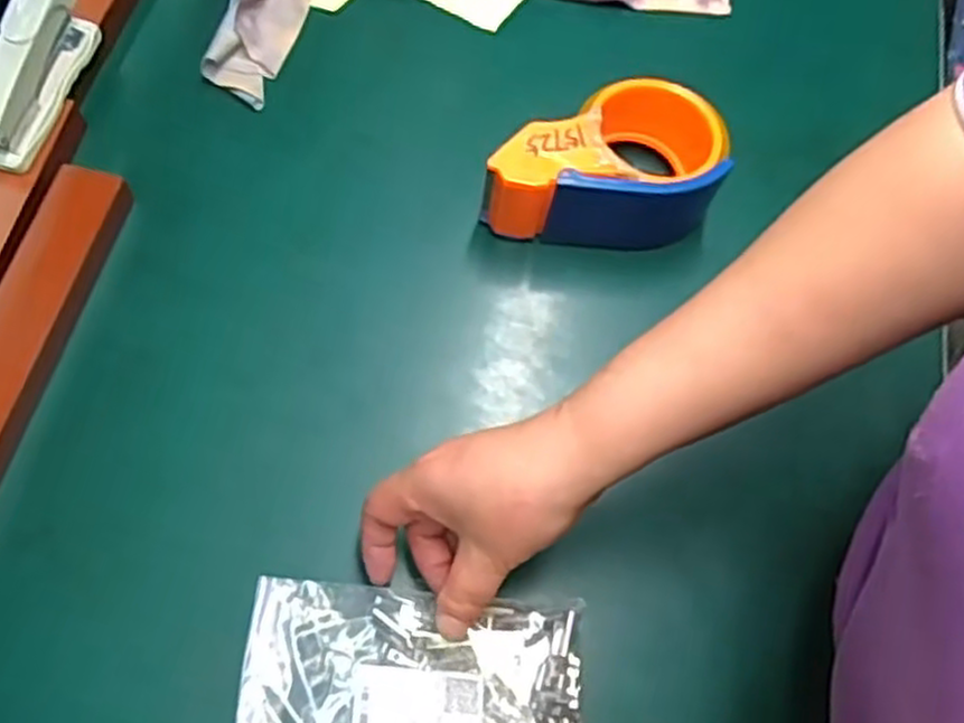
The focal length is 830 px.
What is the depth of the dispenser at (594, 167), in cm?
51.1
